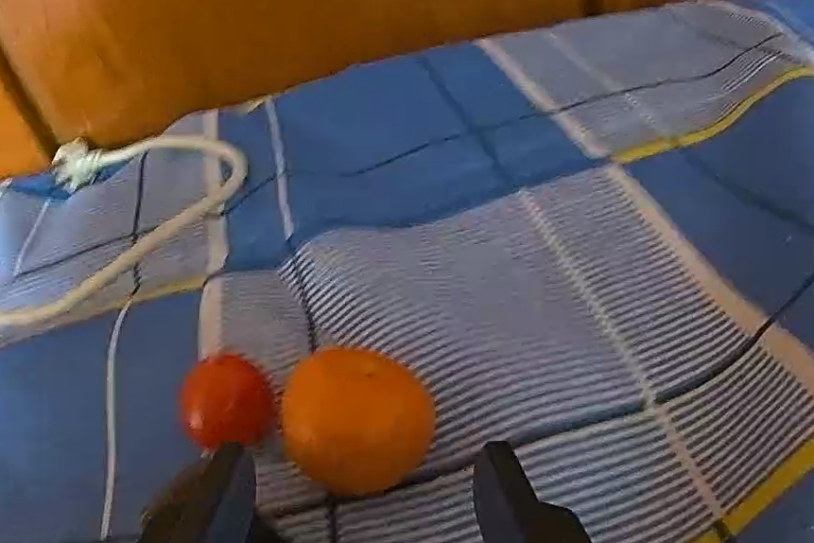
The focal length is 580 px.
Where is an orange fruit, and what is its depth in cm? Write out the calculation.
Pixel: (356, 417)
Edge pixels: (288, 378), (419, 461)
Span in the image = sqrt((419 - 288)^2 + (461 - 378)^2) = 155 px
Real span: about 4.0 cm
Depth = focal length * real span / span in the image = 580 * 4.0 / 155 = 15.0 cm
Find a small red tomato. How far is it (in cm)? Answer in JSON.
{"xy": [225, 400], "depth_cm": 16.4}
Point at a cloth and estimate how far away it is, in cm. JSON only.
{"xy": [782, 281], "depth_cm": 14.6}
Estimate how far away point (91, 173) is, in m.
0.35
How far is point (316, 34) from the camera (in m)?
0.34
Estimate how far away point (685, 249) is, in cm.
17.9
